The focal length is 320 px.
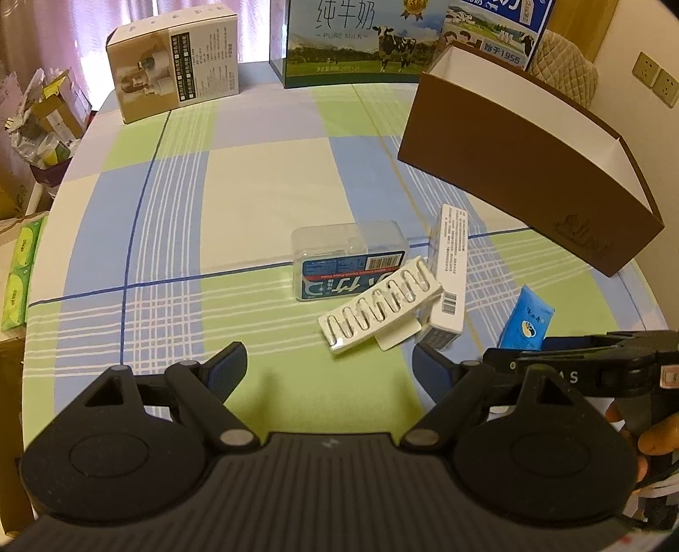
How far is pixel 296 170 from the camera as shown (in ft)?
1.092

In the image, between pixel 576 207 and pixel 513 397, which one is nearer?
pixel 513 397

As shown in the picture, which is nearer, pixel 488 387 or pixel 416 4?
pixel 488 387

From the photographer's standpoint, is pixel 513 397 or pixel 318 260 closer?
pixel 513 397

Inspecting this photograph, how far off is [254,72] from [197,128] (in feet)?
0.631

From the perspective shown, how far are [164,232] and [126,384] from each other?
0.231 metres

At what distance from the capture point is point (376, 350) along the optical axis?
0.775 ft

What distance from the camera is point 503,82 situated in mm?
400

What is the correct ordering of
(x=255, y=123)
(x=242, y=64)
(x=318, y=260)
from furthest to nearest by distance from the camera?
(x=242, y=64) → (x=255, y=123) → (x=318, y=260)

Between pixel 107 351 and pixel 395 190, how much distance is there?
323 millimetres

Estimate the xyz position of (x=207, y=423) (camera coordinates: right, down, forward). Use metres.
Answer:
(-0.029, 0.036, 0.064)

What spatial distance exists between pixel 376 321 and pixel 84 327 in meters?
0.244

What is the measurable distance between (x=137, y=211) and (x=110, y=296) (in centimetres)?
9.9

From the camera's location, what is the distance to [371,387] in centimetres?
21.9

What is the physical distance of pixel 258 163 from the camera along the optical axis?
0.334 m

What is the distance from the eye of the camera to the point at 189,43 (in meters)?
0.308

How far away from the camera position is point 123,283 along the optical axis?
0.239 metres

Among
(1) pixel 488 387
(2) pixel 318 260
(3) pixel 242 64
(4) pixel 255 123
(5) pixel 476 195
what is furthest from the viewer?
(3) pixel 242 64

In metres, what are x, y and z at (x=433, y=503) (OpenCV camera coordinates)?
(0.017, 0.040, 0.041)

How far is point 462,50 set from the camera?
39.5 centimetres

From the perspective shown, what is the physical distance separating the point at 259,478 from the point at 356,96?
0.508 meters

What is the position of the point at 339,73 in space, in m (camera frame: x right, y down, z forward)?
(0.013, -0.320, 0.443)

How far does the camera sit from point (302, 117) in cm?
39.4
